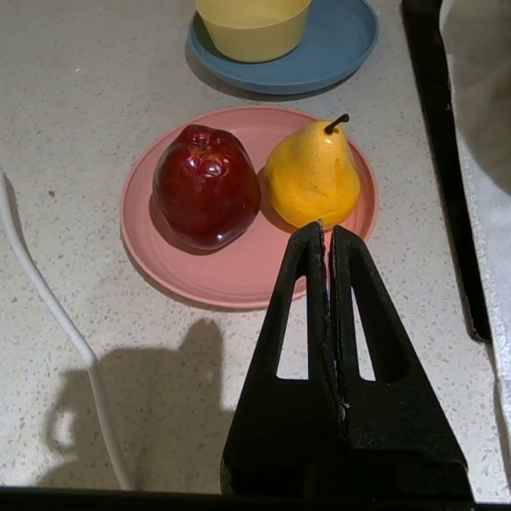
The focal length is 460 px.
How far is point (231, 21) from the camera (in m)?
0.460
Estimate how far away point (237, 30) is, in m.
0.423
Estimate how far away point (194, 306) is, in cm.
32.7
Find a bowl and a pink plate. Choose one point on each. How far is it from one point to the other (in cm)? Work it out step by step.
Bowl: at (266, 43), depth: about 43.8 cm
Pink plate: at (226, 277), depth: about 33.5 cm
Gap across the image: about 22.2 cm
Depth gap = 43.8 - 33.5 = 10.3 cm
Distance = sqrt(gap across the image^2 + depth gap^2) = sqrt(22.2^2 + 10.3^2) = 24.5 cm
